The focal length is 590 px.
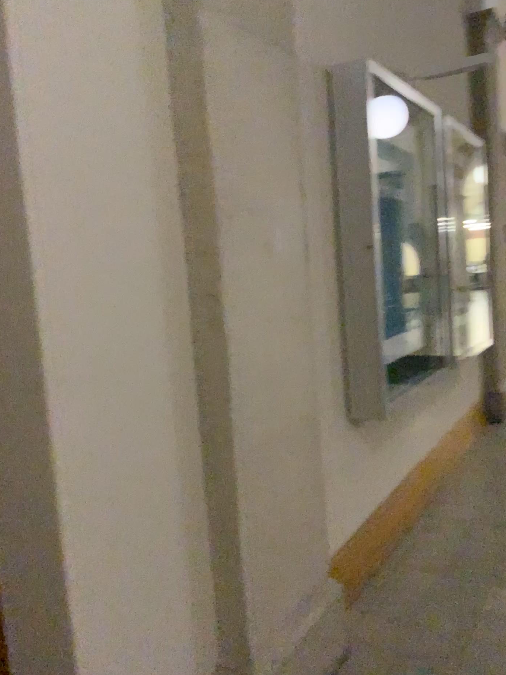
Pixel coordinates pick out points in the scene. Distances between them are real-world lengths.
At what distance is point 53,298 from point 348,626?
1.75 m

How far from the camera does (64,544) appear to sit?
126cm

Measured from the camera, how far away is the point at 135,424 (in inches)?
57.5

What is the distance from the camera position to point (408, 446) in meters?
3.59

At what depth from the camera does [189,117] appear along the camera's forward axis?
1522 millimetres

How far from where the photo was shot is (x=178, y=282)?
1.59 meters

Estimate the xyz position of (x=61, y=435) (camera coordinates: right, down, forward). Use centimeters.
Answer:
(-41, 21, 126)

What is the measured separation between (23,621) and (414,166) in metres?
2.91

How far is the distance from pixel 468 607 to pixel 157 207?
6.44ft

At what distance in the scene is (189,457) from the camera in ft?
5.37

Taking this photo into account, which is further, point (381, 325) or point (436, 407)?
point (436, 407)

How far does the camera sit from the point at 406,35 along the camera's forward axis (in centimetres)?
351

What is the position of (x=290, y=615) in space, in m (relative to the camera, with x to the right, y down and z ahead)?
(0.12, 0.90, 1.91)

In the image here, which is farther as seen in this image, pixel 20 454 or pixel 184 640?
pixel 184 640

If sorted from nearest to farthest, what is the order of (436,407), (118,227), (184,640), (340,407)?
1. (118,227)
2. (184,640)
3. (340,407)
4. (436,407)

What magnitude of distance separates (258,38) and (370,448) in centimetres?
198

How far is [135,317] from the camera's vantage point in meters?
1.47

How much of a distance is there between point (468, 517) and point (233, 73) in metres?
2.57

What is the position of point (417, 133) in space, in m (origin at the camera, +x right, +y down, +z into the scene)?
(0.93, -1.15, 3.30)

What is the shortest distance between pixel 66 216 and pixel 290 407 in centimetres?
101

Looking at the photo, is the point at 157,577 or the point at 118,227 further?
the point at 157,577

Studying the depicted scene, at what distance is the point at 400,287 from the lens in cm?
318

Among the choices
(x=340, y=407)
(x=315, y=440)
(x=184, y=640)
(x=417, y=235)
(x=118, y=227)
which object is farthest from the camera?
(x=417, y=235)
